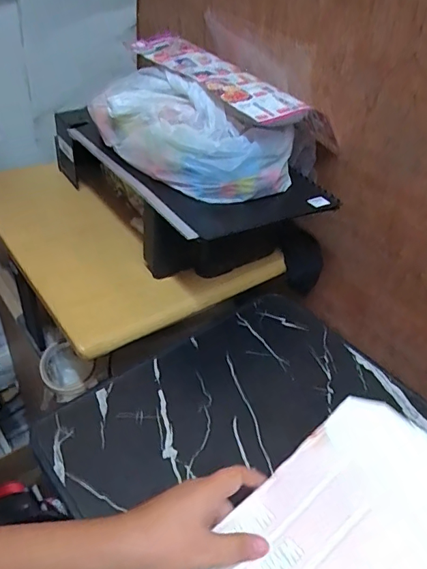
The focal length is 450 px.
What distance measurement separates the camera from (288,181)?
24.23 inches

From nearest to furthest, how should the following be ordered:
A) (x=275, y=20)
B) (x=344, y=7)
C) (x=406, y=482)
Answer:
(x=406, y=482), (x=344, y=7), (x=275, y=20)

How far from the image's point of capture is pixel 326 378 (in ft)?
1.861

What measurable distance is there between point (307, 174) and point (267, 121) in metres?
0.177

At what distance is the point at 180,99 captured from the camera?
0.600 metres

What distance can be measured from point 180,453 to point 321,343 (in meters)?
0.244

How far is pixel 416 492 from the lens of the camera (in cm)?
34.8

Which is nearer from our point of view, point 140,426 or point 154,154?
point 140,426

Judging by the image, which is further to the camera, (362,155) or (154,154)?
(362,155)

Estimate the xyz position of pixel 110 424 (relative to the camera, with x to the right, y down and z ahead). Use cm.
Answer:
(-11.0, 15.0, 48.6)

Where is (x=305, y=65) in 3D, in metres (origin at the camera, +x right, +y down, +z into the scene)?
(0.135, -0.321, 0.668)

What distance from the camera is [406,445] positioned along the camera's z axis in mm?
371

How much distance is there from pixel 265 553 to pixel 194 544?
6.7cm

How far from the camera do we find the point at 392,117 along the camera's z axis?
1.997ft

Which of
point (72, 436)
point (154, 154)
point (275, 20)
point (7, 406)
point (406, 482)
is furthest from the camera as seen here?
point (7, 406)

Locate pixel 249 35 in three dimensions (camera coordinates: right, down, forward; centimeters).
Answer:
(5.5, -37.3, 68.0)

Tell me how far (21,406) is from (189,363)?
0.781 meters

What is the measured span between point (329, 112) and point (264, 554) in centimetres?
57.6

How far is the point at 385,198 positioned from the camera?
64.3cm

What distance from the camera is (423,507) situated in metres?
0.340

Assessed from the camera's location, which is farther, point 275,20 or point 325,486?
point 275,20

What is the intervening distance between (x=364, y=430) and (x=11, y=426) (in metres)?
1.017

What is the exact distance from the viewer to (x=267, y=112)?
555 millimetres
